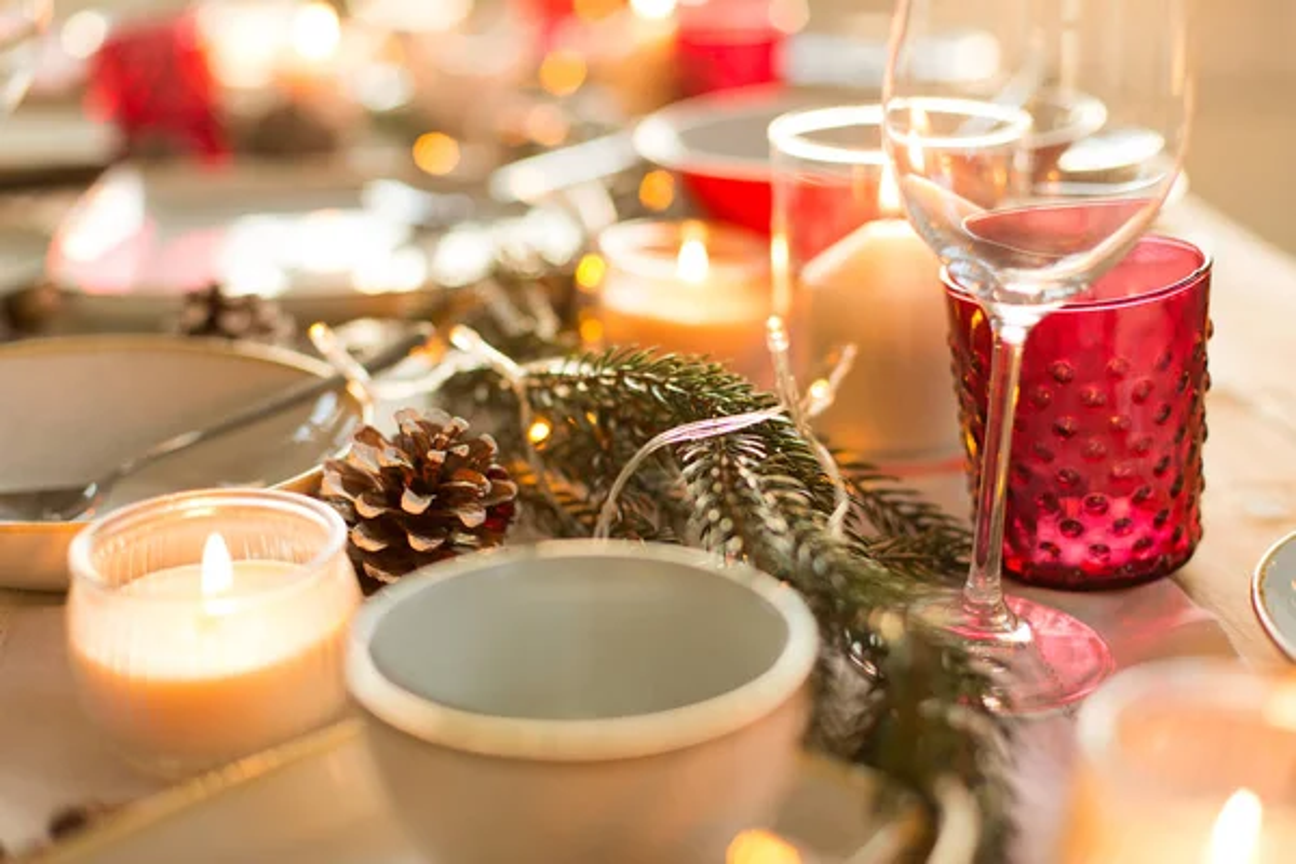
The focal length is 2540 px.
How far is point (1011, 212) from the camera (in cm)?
72.7
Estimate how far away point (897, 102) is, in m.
0.72
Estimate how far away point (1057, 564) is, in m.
0.79
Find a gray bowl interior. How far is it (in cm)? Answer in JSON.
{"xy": [577, 638], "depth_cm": 63.7}
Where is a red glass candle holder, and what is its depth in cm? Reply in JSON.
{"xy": [1102, 424], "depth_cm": 76.9}
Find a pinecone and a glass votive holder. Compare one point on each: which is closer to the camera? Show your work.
Pinecone: at (417, 495), depth ≈ 75.2 cm
Glass votive holder: at (860, 288), depth ≈ 87.5 cm
Compare the depths: 75.2 < 87.5
Answer: pinecone
